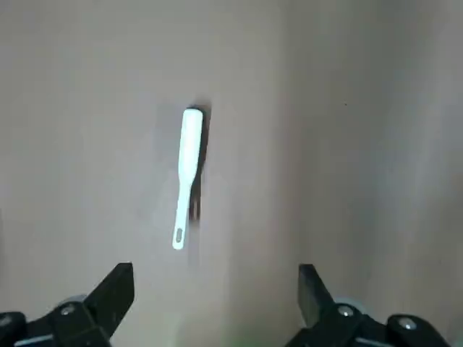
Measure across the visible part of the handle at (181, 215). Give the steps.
True size ~ 12.6 cm
Edges: (177, 249), (185, 186)
Size in the image = sqrt((185 - 177)**2 + (249 - 186)**2) = 64 px
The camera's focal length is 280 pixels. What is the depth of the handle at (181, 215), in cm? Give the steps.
Distance = focal length * true size / size in the image = 280 * 12.6 / 64 = 55.1 cm
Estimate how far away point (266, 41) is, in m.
0.568
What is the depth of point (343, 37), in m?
0.564
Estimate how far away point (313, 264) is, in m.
0.644
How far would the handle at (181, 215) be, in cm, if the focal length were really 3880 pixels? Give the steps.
Distance = focal length * true size / size in the image = 3880 * 12.6 / 64 = 763.9 cm
